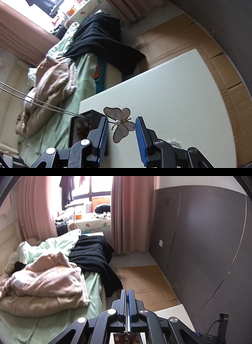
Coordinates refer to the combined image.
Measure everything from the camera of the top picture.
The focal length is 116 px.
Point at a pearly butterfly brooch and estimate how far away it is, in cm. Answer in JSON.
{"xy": [119, 131], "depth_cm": 12.4}
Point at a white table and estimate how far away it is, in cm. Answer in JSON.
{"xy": [175, 103], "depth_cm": 21.6}
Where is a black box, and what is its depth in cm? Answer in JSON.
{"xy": [81, 127], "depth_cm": 32.3}
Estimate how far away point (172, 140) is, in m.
0.19
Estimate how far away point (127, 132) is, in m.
0.12
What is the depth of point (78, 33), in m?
1.01
